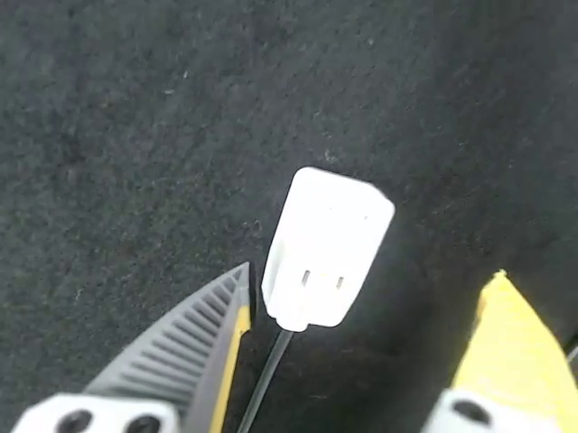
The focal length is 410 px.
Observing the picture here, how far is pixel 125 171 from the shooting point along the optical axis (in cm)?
13.1

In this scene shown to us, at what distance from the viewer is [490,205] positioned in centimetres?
15.3

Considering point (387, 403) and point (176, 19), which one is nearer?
point (176, 19)

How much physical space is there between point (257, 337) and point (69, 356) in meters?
0.07

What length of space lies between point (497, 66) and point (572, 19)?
2.9cm

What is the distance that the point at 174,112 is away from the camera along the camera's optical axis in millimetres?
127

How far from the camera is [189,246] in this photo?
0.14 meters

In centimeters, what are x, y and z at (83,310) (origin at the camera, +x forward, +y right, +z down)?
(14.4, -6.8, 3.5)

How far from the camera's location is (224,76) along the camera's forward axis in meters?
0.12

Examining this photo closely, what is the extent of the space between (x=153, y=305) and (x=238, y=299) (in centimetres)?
4.9

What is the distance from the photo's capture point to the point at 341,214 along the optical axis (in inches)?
4.89

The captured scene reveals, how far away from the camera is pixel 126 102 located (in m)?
0.12

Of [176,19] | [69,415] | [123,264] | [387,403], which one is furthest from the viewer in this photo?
[387,403]

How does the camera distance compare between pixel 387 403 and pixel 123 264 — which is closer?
pixel 123 264

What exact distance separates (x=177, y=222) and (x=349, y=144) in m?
0.06

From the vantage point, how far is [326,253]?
0.417 ft

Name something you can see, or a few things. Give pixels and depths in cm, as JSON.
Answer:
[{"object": "outlet socket", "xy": [327, 248], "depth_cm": 12.6}]

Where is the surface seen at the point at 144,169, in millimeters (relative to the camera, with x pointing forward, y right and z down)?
(131, -43, -14)
